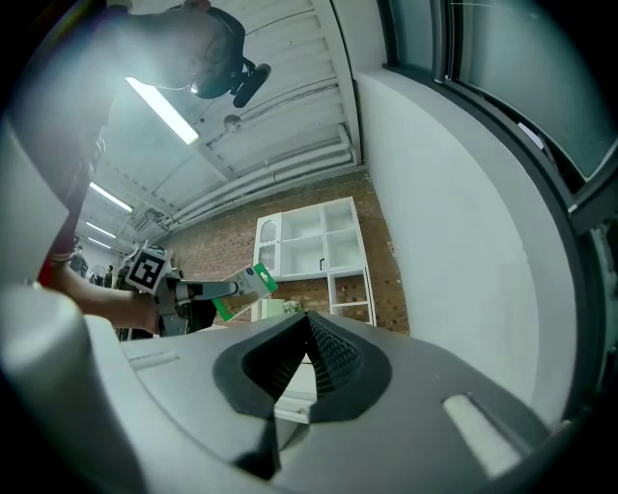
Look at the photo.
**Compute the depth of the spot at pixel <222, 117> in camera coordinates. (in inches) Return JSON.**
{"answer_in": 47.5}

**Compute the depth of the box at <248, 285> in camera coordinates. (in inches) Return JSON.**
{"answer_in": 11.1}

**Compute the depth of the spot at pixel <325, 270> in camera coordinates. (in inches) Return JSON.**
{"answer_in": 43.5}

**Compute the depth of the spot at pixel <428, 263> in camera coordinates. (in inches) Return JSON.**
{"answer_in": 25.7}

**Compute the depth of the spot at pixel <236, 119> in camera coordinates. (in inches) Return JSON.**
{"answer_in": 39.3}

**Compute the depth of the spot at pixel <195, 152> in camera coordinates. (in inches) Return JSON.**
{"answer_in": 54.6}

